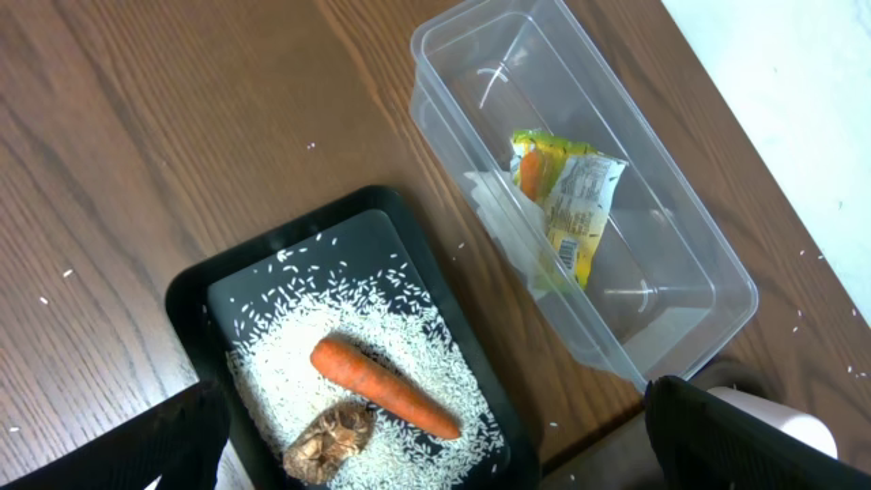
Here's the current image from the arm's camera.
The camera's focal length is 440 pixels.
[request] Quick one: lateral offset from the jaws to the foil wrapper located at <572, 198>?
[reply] Right by 4.6 in
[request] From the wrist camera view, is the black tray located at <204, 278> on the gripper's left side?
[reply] Yep
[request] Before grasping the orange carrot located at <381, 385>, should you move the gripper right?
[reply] Nope
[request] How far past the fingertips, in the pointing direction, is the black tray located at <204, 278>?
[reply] 8.6 in
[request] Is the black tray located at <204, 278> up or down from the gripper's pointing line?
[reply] Down
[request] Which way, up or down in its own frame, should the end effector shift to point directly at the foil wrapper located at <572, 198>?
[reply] Down
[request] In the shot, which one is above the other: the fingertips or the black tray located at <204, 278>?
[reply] The black tray located at <204, 278>
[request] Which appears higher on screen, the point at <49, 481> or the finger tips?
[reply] The finger tips
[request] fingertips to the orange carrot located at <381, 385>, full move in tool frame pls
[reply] Left by 1.7 in / down by 6.8 in / forward by 7.3 in
